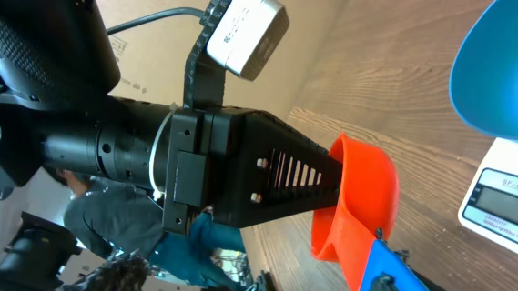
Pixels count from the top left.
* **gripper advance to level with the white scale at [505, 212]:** 14.9 cm
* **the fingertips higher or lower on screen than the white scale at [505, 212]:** lower
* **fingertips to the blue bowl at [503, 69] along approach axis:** 21.3 cm
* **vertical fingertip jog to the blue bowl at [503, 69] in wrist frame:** up: 3.7 cm
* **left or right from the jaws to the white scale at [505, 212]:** right
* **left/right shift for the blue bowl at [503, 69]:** right: 22.4 cm
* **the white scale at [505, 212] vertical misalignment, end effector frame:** down: 7.8 cm
